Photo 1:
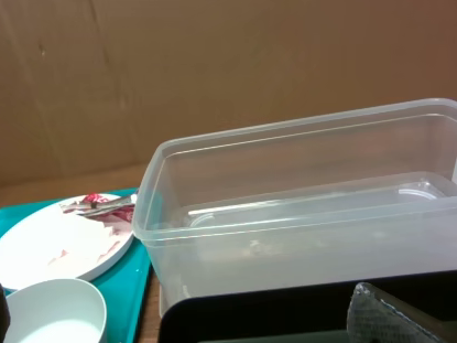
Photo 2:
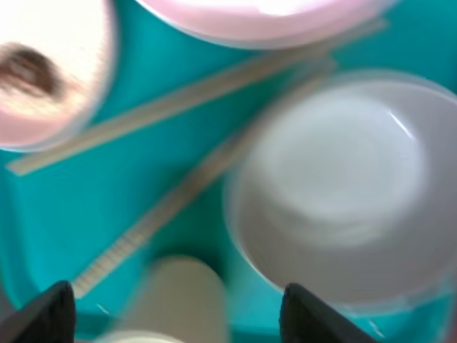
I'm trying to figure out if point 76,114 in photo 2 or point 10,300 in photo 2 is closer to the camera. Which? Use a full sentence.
Point 76,114 in photo 2 and point 10,300 in photo 2 differ in depth, and the closer of them is point 76,114 in photo 2.
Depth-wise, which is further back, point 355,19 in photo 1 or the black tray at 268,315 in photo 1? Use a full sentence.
Of point 355,19 in photo 1 and the black tray at 268,315 in photo 1, the camera is farther from point 355,19 in photo 1.
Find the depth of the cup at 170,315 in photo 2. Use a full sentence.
The z-distance from the camera to the cup at 170,315 in photo 2 is 18.0cm.
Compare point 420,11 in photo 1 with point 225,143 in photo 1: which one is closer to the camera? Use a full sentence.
In the depth comparison of point 420,11 in photo 1 and point 225,143 in photo 1, the closer one is point 225,143 in photo 1.
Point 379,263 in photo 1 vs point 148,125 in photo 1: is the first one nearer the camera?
Yes.
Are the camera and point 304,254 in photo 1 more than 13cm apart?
Yes.
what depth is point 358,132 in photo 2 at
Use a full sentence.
The picture puts point 358,132 in photo 2 at a depth of 21.1cm.
